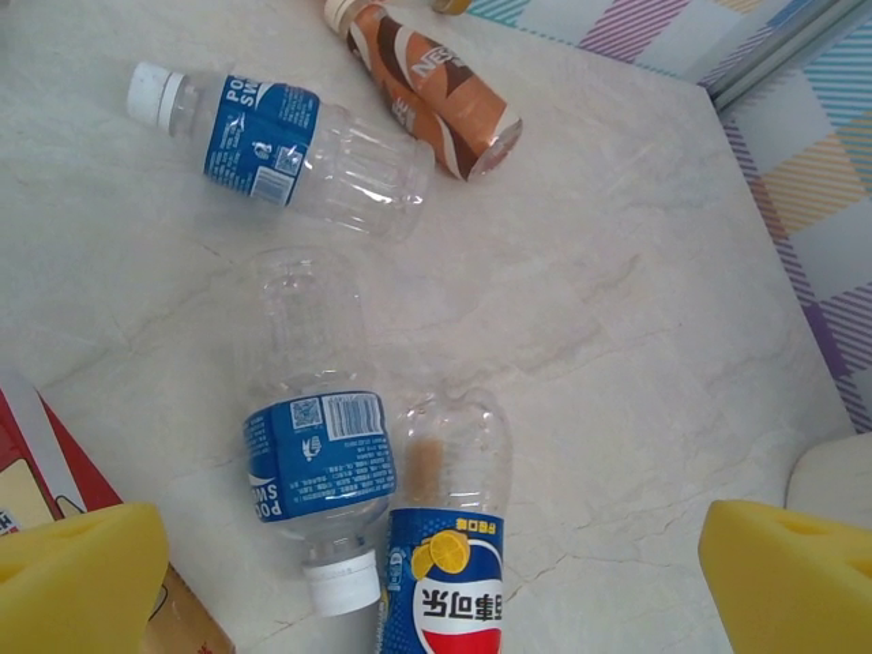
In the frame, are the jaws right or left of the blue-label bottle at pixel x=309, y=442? right
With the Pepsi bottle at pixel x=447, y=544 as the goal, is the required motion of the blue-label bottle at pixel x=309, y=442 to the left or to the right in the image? right
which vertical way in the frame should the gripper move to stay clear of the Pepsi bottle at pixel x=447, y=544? up
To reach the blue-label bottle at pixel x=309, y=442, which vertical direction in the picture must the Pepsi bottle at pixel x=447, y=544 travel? up
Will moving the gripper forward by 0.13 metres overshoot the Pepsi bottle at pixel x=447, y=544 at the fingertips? Yes.
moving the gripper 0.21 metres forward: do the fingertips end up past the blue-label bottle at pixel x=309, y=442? Yes.
